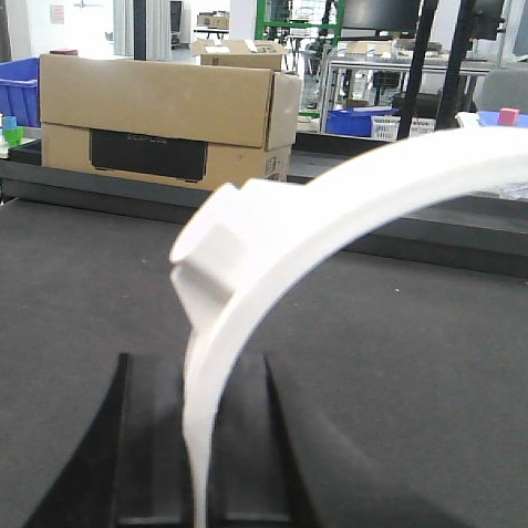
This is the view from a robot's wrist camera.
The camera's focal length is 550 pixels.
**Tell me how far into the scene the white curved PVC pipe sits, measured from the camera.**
The depth is 8.9 cm.

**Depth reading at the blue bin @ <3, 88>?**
I'd say 174.0 cm.

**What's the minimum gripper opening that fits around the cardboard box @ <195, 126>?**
I'd put it at 21.5 cm.

